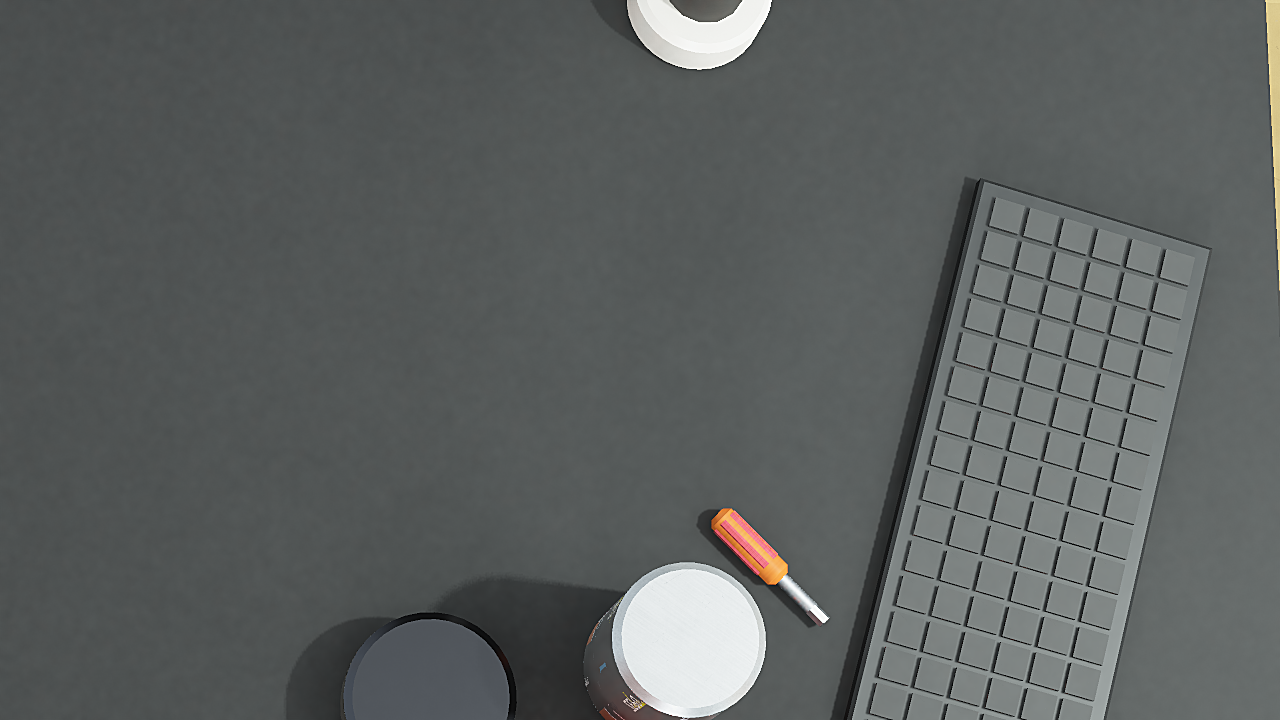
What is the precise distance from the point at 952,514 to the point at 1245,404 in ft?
0.582

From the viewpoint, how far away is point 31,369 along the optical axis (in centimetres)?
162.9

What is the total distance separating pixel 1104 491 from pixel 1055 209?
153 mm

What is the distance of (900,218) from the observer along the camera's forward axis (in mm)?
1716

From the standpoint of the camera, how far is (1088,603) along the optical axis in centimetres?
166.7

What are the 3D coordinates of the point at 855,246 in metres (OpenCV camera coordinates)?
(0.113, -0.060, 1.709)

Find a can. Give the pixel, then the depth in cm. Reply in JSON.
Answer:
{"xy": [675, 647], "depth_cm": 153.4}

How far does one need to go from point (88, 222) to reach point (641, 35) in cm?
30.3

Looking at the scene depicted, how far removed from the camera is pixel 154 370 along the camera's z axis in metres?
1.638

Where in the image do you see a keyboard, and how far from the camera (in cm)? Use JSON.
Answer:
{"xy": [1031, 467], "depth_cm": 167.8}

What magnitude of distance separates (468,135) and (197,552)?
0.259 m

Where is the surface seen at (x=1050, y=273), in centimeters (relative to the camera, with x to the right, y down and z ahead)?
(21.5, -4.5, 170.6)

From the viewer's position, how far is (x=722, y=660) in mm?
1536

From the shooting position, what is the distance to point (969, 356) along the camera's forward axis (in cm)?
168.7

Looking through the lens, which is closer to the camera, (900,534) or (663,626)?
(663,626)

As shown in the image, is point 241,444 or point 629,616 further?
point 241,444

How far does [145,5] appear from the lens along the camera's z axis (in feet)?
5.511

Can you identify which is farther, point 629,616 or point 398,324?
point 398,324

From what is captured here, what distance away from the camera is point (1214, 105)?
1.757m
